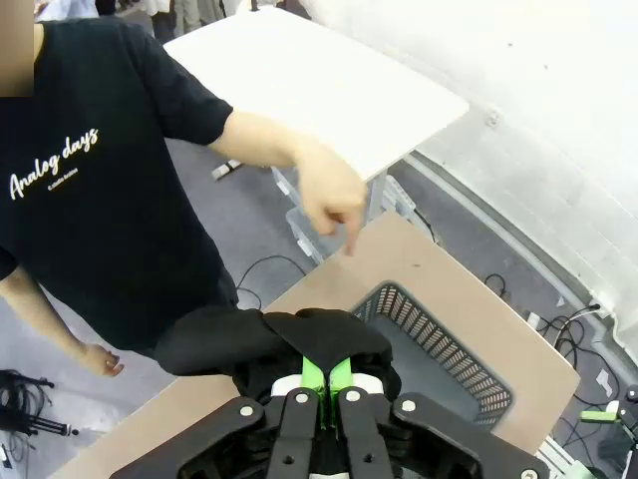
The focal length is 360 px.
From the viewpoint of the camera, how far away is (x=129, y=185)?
0.458m

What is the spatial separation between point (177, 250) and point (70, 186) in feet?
0.815

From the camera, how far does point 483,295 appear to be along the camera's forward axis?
2.293ft

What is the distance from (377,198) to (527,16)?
976 millimetres

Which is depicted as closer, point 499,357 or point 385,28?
point 499,357

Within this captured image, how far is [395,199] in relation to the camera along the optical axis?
1846 mm

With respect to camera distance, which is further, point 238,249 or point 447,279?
point 238,249

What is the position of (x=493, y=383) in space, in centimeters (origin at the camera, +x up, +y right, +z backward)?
(-23.2, 28.8, -50.9)

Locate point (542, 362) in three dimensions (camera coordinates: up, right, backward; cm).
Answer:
(-25.0, 46.4, -61.2)

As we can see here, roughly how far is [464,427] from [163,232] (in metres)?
0.561

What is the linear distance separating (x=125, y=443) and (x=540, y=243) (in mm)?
1948

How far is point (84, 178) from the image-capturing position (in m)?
0.393

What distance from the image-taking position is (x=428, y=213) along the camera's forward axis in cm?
189.6

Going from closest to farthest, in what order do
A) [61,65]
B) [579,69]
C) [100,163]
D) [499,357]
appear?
1. [61,65]
2. [100,163]
3. [499,357]
4. [579,69]

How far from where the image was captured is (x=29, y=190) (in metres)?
0.334

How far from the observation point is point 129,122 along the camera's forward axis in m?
0.419

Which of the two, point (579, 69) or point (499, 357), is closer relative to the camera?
point (499, 357)

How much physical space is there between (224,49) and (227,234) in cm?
93.8

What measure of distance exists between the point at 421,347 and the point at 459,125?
4.753ft

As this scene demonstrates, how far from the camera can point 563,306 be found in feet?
5.126

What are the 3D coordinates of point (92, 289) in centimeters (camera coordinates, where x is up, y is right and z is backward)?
(-7.7, -36.0, -49.5)

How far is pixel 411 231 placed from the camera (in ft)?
2.590

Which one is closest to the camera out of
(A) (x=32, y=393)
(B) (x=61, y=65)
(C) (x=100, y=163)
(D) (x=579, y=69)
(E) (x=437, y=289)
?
(B) (x=61, y=65)
